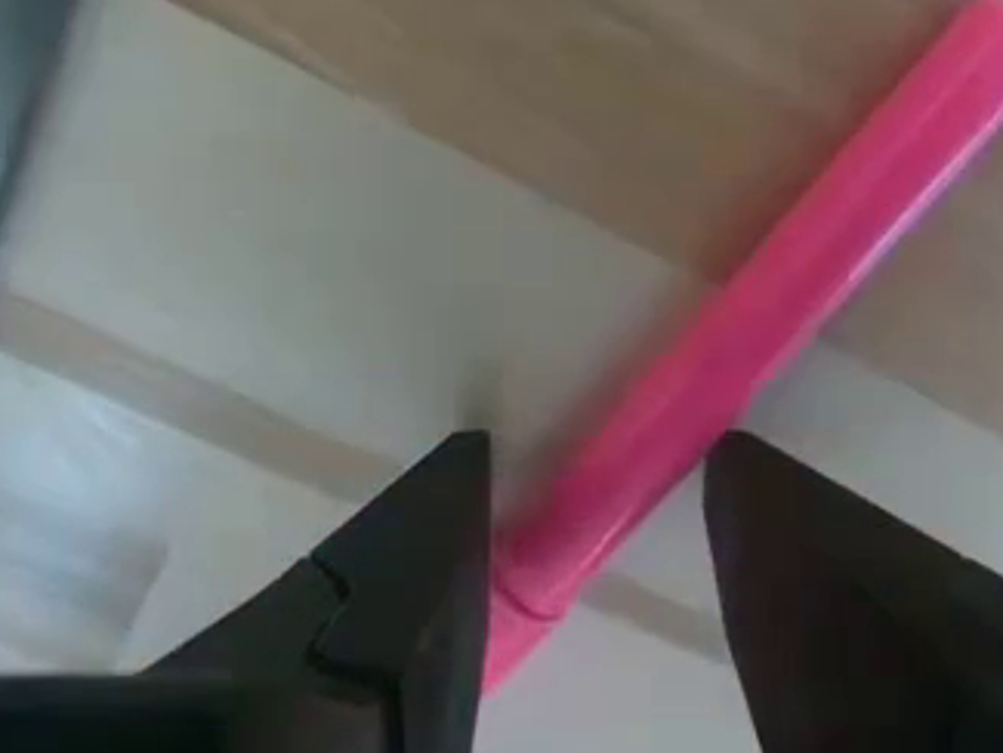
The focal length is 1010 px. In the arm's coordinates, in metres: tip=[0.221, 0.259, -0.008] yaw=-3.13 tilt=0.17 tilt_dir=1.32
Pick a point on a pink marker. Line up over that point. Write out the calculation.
Pink marker: pixel (992, 57)
Where the gripper would land: (603, 470)
Error right in the picture ≈ 0.032 m
Error up in the picture ≈ 0.046 m
Picture right, in the arm's axes = (cos(yaw), sin(yaw)) = (cos(-3.13), sin(-3.13)) = (-1.000, -0.012)
Picture up, in the arm's axes = (-sin(yaw), cos(yaw)) = (0.012, -1.000)
Move = error right × picture right + error up × picture up = 0.032 × (-1.000, -0.012) + 0.046 × (0.012, -1.000) = (-0.031, -0.046) m
Goal = tip + move = (0.221, 0.259) + (-0.031, -0.046) = (0.190, 0.213) m
Length of the move = √((-0.031)² + (-0.046)²) = 0.055 m
Lined up before moving (within 0.02 m)? 0.055 ≥ 0.02, so no
